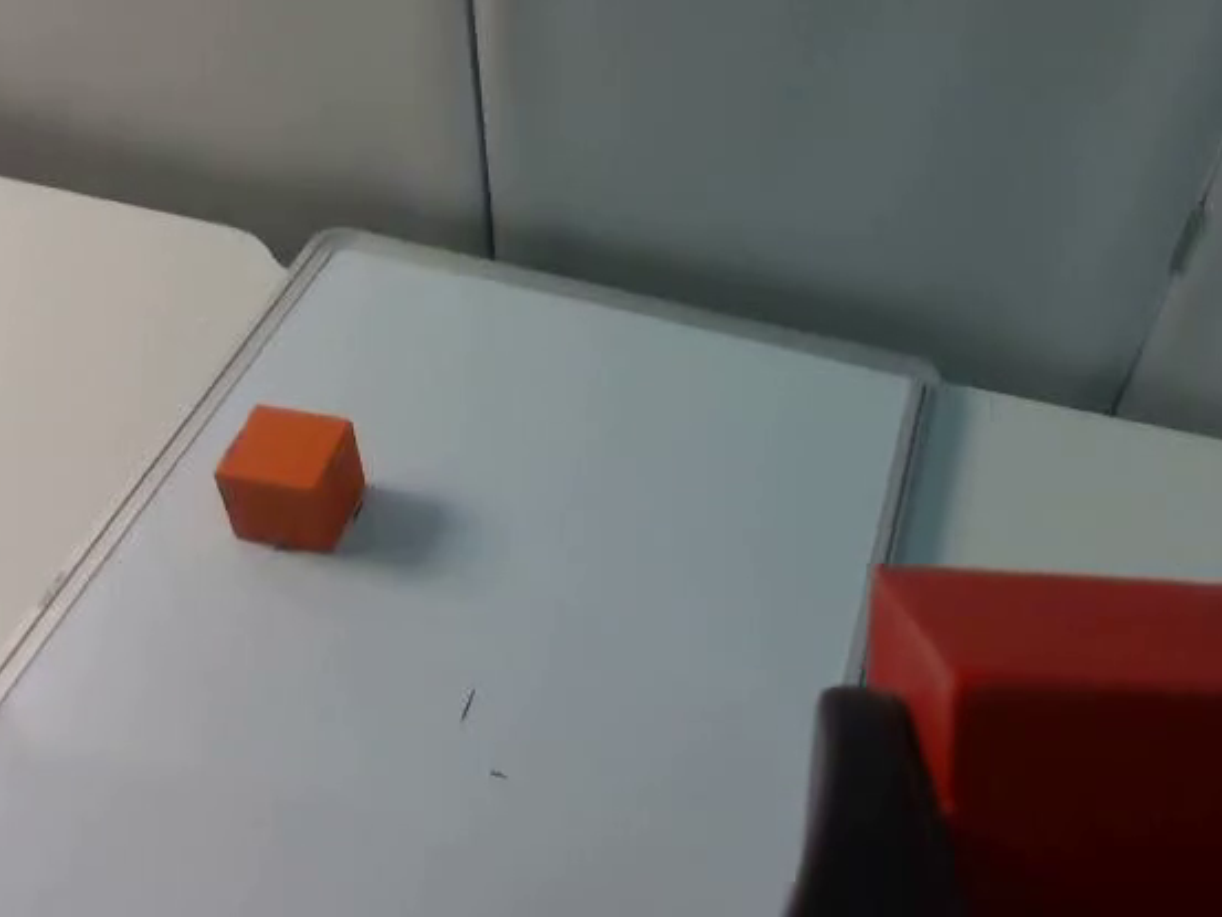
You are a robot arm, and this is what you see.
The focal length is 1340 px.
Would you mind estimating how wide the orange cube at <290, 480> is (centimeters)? Around 7.5 centimeters
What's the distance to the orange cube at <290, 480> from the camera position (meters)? Around 0.641 meters
